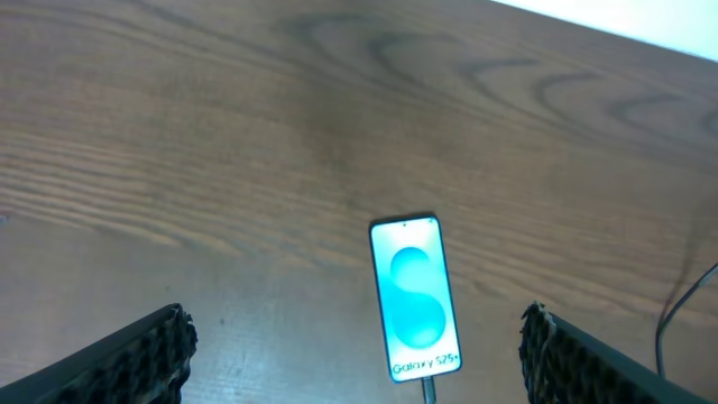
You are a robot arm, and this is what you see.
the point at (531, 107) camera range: 429 mm
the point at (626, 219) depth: 426 mm
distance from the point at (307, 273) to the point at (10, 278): 263 mm
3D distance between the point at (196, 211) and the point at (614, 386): 356 mm
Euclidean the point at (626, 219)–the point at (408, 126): 282 mm
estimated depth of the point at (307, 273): 362 mm
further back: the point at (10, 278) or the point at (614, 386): the point at (10, 278)
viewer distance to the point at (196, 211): 355 mm
